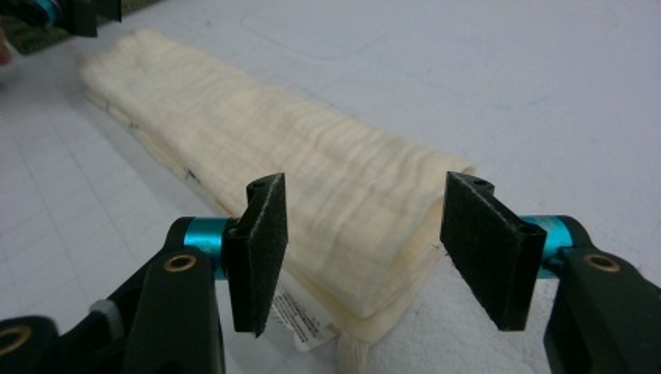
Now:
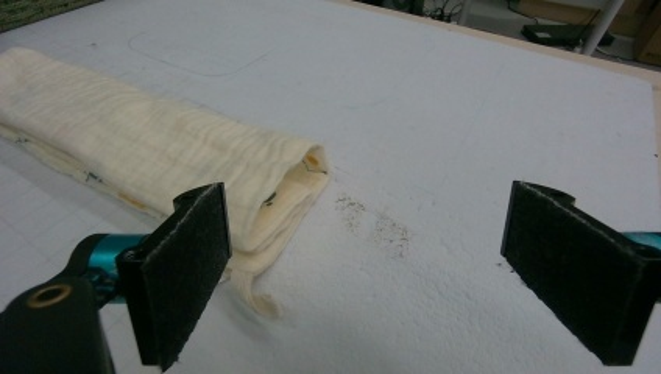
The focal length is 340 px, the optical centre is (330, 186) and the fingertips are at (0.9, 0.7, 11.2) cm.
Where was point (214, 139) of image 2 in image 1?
[327, 144]
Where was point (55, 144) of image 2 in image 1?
[158, 135]
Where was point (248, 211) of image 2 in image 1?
[374, 265]
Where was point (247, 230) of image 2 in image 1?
[370, 293]
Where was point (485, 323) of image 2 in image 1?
out of view
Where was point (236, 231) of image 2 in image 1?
[354, 290]
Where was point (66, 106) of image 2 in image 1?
[173, 93]
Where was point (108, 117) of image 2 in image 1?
[212, 107]
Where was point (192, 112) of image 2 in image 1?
[303, 106]
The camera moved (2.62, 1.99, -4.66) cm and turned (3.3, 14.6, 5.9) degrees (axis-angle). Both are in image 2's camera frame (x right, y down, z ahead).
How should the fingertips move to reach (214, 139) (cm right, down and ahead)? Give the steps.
In image 1: (327, 144)
Lens distortion: small
Corrected for the turn = (327, 144) rotated by (-3.3, -14.6, -5.9) degrees = (235, 168)
Shift in y = 168 - 139 = 29 px
Pixels from centre = 168 - 186 = -18 px
Depth = (focal length · move down - pixels from centre · move ahead) / shift = (340 · 1.99 - (-18) · (-4.66)) / 29 = (676.6 - 83.88) / 29 = 592.72 / 29 = 20.4 cm
Right of the camera = (x - centre x) · depth / focal length = (214 - 330) · 20.4 / 340 = -7.0 cm
Down from the camera = (y - centre y) · depth / focal length = (139 - 186) · 20.4 / 340 = -2.8 cm
Offset = (right, down, depth) - fingertips = (-7.0, -2.8, 20.4) - (0.9, 0.7, 11.2) = (-7.9, -3.5, 9.2) cm
Would closing now pinch that exact spot? no
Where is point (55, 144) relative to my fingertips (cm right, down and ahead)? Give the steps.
In image 1: (158, 135)
Lens distortion: small
Corrected for the turn = (158, 135) rotated by (-3.3, -14.6, -5.9) degrees = (27, 173)
Shift in y = 173 - 144 = 29 px
Pixels from centre = 173 - 186 = -13 px
Depth = (focal length · move down - pixels from centre · move ahead) / shift = (340 · 1.99 - (-13) · (-4.66)) / 29 = (676.6 - 60.58) / 29 = 616.02 / 29 = 21.2 cm
Right of the camera ≈ -17.3 cm
Down from the camera ≈ -2.7 cm
Offset = (right, down, depth) - fingertips = (-17.3, -2.7, 21.2) - (0.9, 0.7, 11.2) = (-18.2, -3.4, 10.0) cm
Would closing now pinch that exact spot? no
